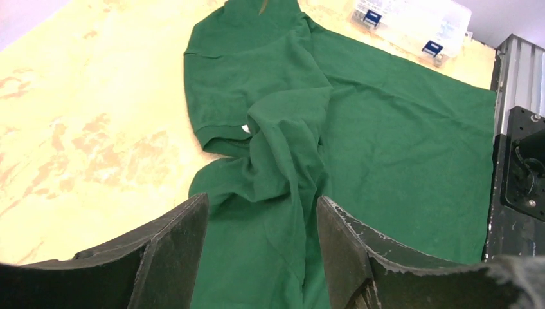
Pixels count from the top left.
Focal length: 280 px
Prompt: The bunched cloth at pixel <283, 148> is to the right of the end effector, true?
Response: yes

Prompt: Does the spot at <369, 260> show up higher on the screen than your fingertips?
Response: no

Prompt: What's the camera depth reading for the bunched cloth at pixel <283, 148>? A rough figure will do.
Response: 26 cm

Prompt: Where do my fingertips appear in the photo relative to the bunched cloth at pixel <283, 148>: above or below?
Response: below

